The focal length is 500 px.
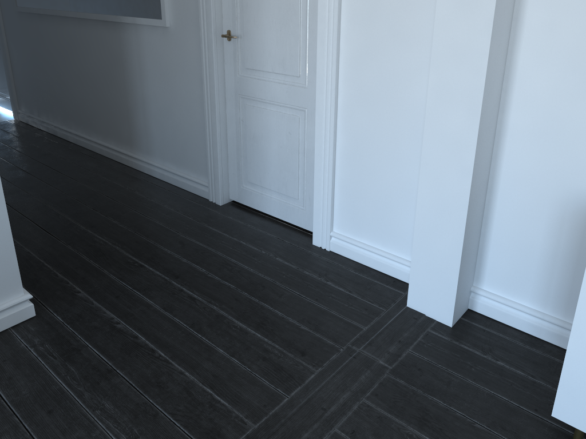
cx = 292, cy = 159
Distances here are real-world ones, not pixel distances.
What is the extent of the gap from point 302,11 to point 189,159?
56.2 inches

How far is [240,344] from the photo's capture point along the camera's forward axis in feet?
6.94

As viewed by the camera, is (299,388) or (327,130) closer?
(299,388)

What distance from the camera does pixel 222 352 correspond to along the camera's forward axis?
6.81 ft

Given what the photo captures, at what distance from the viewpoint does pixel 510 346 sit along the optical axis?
2118 millimetres

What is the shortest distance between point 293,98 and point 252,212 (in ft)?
2.90

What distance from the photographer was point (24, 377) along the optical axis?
194 cm

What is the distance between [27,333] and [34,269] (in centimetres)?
55

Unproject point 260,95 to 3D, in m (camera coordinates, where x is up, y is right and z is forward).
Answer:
(0.38, -0.19, 3.01)

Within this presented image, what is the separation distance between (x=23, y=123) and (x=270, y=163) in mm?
3500

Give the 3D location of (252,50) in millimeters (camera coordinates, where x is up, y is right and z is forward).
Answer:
(644, -237, 2961)

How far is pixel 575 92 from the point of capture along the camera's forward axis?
6.09 feet

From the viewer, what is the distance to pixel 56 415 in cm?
177

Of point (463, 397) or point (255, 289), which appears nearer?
point (463, 397)

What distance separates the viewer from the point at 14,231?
3.05 meters

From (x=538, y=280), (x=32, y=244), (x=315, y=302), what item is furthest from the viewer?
(x=32, y=244)

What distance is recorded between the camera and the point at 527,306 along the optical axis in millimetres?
2185

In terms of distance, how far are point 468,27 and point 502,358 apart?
133 cm

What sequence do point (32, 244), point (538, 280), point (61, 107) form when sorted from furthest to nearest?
1. point (61, 107)
2. point (32, 244)
3. point (538, 280)

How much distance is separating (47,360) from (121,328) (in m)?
0.30

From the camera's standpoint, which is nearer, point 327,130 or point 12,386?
point 12,386

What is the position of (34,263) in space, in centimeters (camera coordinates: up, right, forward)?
(-56, -139, 271)

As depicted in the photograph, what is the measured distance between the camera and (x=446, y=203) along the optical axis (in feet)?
6.87
